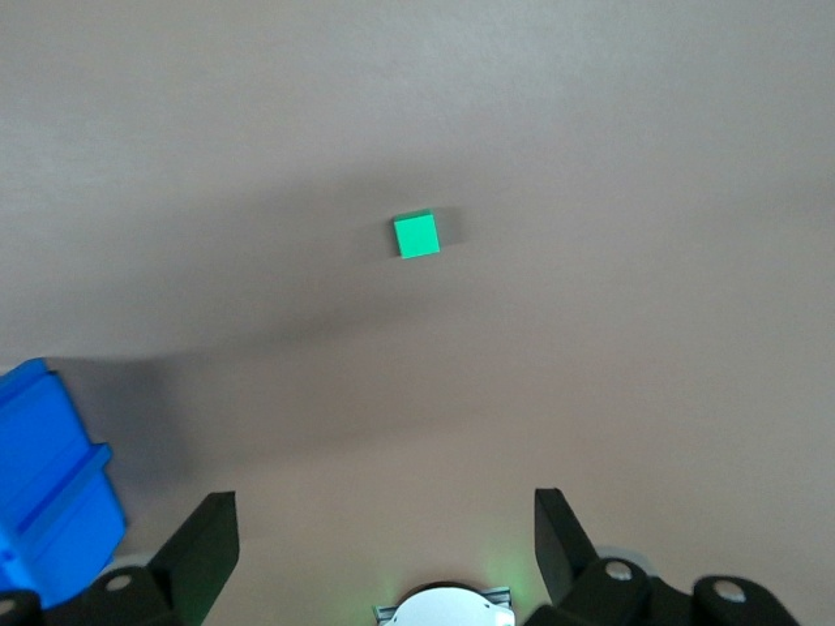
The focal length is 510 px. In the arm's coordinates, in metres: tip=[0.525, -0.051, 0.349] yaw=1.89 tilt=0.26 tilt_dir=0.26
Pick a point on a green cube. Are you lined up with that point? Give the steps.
Green cube: at (415, 231)
Spot straight below the gripper: (410, 250)
Offset right in the image ~ 0.006 m
Offset up in the image ~ 0.018 m
Image right, in the arm's axes = (cos(yaw), sin(yaw)) = (cos(1.89), sin(1.89)) = (-0.314, 0.949)
Image up, in the arm's axes = (-sin(yaw), cos(yaw)) = (-0.949, -0.314)
Move = offset right * image right + offset up * image up = 0.006 * (-0.314, 0.949) + 0.018 * (-0.949, -0.314) = (-0.019, 0.000) m
Target = tip + move = (0.525, -0.051) + (-0.019, 0.000) = (0.506, -0.051) m
Length of the move = sqrt((-0.019)**2 + 0.000**2) = 0.019 m
Lined up (within 0.02 m)? 0.019 < 0.02, so yes
